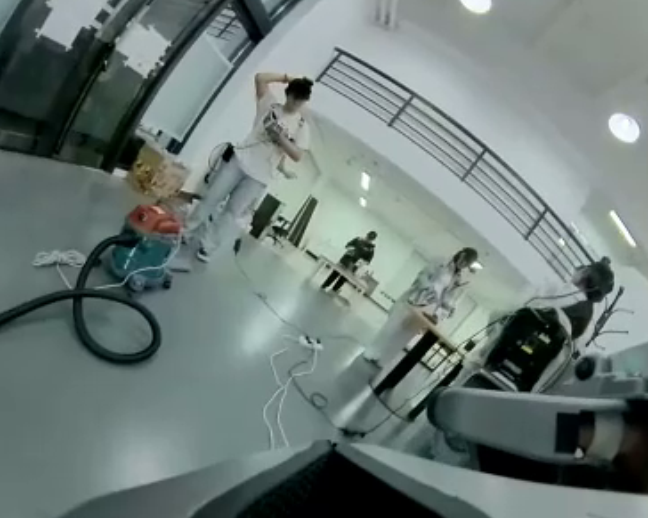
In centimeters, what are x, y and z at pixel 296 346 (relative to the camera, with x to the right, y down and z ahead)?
(-21.0, 64.7, 191.8)

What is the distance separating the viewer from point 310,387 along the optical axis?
1.520m

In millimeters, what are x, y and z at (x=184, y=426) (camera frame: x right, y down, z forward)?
(-497, 562, 752)

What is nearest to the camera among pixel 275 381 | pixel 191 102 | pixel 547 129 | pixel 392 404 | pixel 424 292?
pixel 275 381

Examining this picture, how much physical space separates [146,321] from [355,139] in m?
4.382

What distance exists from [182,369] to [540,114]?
6140 mm

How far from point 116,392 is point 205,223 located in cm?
176.0

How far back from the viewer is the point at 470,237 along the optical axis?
465.8cm

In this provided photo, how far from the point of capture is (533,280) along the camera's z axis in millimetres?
4116

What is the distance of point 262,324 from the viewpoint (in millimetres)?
1892

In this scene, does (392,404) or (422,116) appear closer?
(392,404)

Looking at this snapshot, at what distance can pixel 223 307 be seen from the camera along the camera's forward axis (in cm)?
175.2

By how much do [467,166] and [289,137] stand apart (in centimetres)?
347.7

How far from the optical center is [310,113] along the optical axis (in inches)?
184.17

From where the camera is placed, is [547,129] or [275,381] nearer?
[275,381]

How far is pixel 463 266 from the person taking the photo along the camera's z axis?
253.1cm

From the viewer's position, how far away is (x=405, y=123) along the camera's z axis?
14.269 feet

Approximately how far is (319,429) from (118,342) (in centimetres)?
102.5

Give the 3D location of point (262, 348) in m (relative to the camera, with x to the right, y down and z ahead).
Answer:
(-0.390, 0.548, 1.586)

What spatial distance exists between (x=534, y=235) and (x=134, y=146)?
6195 mm

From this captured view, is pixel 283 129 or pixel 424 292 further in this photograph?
pixel 424 292

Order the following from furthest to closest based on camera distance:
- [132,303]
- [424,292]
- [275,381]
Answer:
1. [424,292]
2. [275,381]
3. [132,303]

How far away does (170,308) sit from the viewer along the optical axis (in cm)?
133.6
